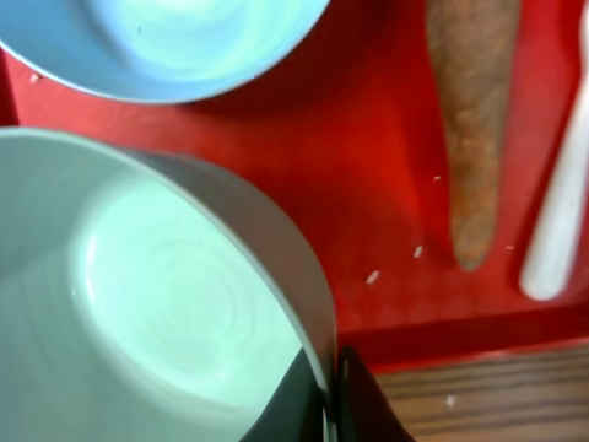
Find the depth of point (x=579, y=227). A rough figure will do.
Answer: The camera's distance to point (x=579, y=227) comes out to 7 inches.
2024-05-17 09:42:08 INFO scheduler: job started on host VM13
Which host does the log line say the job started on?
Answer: VM13
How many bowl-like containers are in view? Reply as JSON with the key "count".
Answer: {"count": 2}
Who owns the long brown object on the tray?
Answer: Can't tell from the photo.
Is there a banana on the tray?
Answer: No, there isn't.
